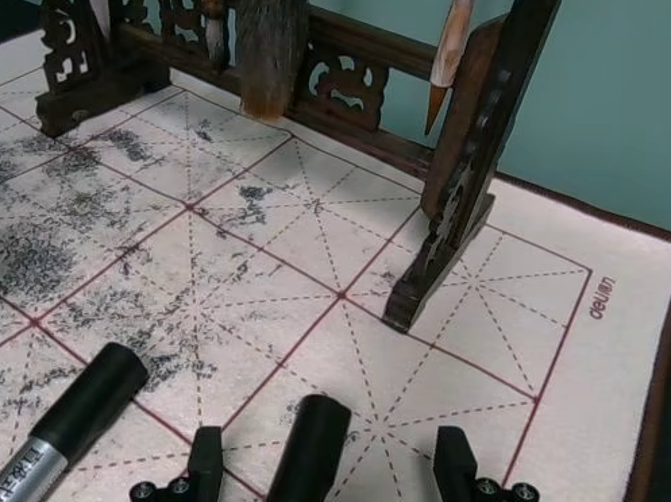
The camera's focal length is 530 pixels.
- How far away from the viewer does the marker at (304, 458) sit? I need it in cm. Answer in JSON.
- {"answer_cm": 18.0}
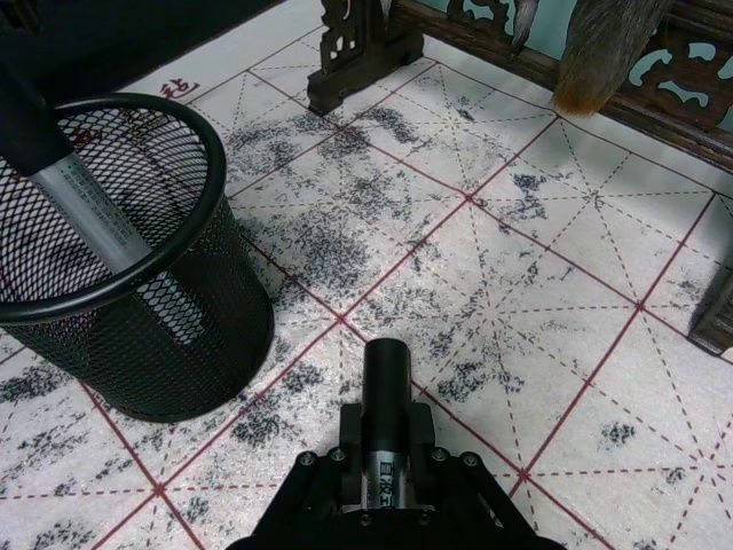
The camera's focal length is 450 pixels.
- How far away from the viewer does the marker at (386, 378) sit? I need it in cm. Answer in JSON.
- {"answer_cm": 16.4}
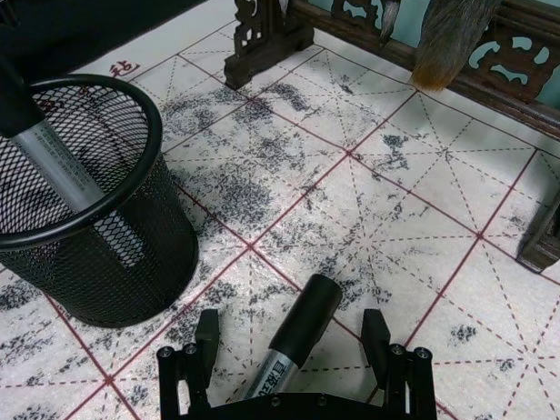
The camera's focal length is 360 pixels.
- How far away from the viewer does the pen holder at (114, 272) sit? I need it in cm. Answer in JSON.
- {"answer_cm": 14.9}
